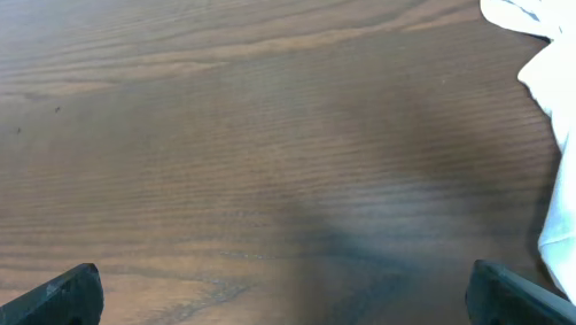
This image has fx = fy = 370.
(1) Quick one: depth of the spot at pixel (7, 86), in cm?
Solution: Around 35 cm.
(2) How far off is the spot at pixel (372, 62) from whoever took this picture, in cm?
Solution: Depth: 26 cm.
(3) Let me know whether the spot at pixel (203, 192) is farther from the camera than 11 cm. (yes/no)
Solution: Yes.
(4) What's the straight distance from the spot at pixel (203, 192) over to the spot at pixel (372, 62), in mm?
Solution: I'd say 144 mm.
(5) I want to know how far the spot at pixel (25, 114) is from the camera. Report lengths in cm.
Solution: Roughly 32 cm.
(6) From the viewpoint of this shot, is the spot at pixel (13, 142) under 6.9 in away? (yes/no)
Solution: No.
